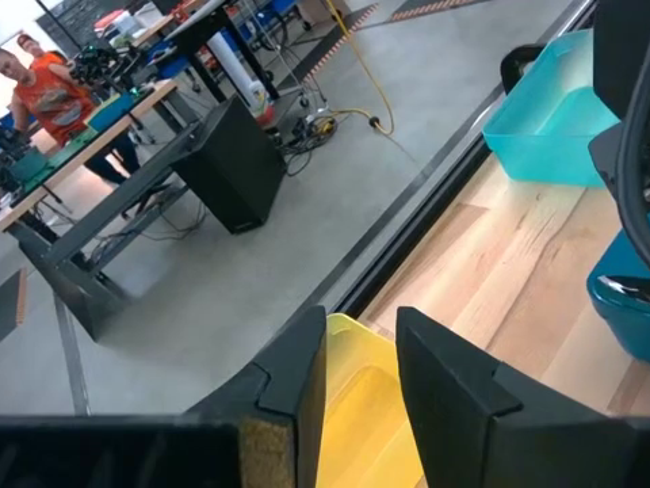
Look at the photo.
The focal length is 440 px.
[request] From the wrist cam's point of view, where is the yellow tray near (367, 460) relative to the gripper's aim, horizontally and vertically?
[reply] 2.5 centimeters right; 21.9 centimeters down
[request] Along the tool's pointing axis, how far past the tip is the yellow tray?
[reply] 17.0 centimeters
